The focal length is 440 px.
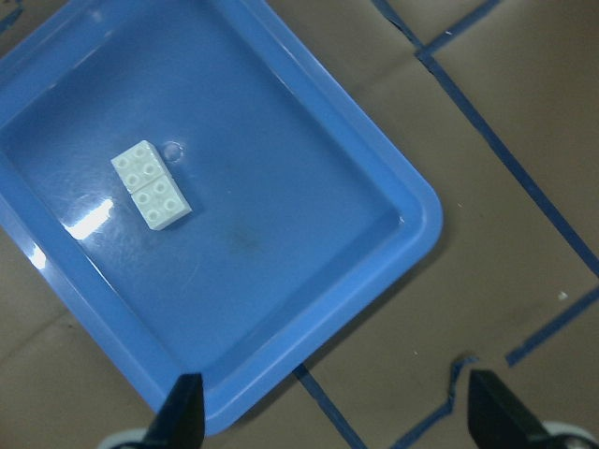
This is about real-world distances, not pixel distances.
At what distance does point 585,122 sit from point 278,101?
0.863 ft

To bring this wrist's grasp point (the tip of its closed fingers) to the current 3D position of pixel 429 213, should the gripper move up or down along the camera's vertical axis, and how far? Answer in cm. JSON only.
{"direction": "up", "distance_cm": 6.6}

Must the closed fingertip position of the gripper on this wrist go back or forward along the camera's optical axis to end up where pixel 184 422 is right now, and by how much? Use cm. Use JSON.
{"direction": "back", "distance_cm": 3.8}

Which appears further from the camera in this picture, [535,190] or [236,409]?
[535,190]

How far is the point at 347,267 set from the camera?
37.4cm

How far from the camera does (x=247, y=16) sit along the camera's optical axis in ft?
1.192

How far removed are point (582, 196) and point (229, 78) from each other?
318 millimetres

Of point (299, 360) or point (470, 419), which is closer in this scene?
point (470, 419)

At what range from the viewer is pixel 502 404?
4.75 inches

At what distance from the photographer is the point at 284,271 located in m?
0.374

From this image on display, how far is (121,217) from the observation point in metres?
0.374

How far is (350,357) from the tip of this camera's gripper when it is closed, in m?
0.229

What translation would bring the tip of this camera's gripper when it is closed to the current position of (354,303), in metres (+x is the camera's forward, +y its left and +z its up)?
(0.196, -0.031, -0.007)

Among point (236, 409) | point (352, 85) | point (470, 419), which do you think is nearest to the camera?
point (470, 419)

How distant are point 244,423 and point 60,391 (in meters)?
0.164

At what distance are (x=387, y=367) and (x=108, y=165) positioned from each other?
0.298 metres

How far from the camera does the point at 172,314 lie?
37.7 cm

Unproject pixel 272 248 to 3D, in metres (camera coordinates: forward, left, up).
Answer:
(0.373, 0.025, -0.020)

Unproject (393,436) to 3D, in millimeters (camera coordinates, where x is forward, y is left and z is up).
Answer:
(381, -81, -186)

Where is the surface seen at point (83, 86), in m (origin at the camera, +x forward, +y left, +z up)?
(0.370, 0.186, 0.118)

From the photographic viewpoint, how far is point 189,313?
37.6cm

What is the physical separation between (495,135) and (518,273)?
12.1cm

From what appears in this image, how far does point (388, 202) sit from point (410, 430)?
0.659ft

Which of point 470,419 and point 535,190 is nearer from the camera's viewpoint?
point 470,419

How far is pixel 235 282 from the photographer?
375 millimetres

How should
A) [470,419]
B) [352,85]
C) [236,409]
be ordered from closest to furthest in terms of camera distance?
[470,419] → [236,409] → [352,85]

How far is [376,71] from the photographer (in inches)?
14.57
